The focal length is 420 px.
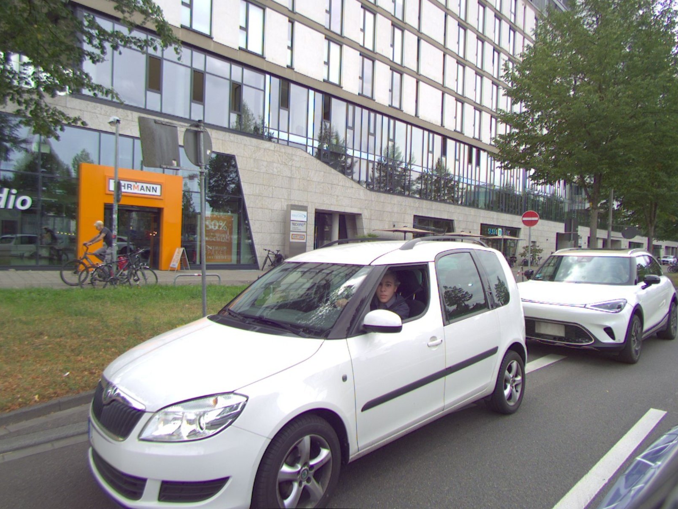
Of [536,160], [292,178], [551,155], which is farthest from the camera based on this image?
[292,178]

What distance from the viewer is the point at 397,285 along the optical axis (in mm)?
3565

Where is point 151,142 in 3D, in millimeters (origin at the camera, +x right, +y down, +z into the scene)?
(-2330, -1335, 5064)

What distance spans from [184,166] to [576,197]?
5801 centimetres

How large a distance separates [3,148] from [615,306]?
28.4 metres

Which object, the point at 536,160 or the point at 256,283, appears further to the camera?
the point at 536,160

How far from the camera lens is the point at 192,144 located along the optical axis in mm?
5807

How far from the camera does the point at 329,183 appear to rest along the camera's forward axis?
24.8m

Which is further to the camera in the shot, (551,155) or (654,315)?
(551,155)

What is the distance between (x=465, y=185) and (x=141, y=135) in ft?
111

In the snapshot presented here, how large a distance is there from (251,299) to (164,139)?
2780mm

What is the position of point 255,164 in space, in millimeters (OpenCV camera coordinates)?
(-4282, -4383, 21142)

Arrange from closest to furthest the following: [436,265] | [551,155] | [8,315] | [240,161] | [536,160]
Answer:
[436,265] → [8,315] → [551,155] → [536,160] → [240,161]

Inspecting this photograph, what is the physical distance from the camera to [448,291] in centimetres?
348

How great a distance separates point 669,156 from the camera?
15.5 m

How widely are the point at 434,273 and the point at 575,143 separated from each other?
45.6 ft

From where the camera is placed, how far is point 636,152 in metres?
14.3

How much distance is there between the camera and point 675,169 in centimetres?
1576

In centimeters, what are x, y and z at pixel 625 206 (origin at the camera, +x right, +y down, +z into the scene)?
(1680, -271, 2589)

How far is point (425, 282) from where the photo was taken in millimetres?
3555

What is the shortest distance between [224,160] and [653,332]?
104 ft

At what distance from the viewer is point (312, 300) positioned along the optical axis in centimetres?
432

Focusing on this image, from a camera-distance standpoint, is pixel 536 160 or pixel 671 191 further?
pixel 671 191
